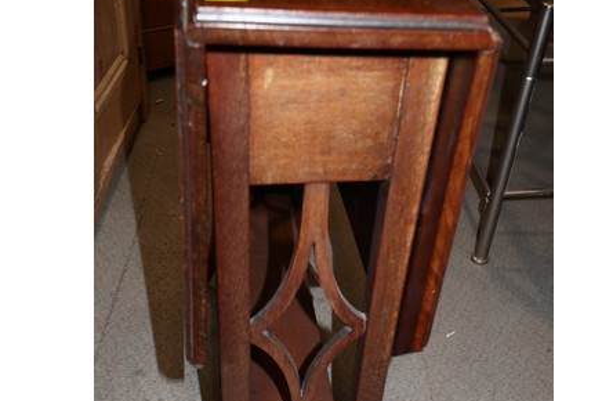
<question>Work out how far the metal tube leg @ (512,136) is from the spot at pixel (159,270). Answer in m.</question>
<answer>0.58 m</answer>
<question>The metal tube leg @ (512,136) — depth in m?</question>
<answer>1.64 m</answer>
<question>Can you measure the spot at pixel (533,224) to the wooden panelling @ (323,116) in m?</question>
<answer>1.09 m</answer>
<question>Depth to the wooden panelling @ (323,116), please. Answer in m.</question>
<answer>0.90 m</answer>
<question>Between the spot at pixel (119,210) and the spot at pixel (253,29), how far is it in m?</question>
<answer>1.02 m</answer>
<question>The spot at pixel (533,224) is how far from the camera in m?</question>
<answer>1.92 m</answer>
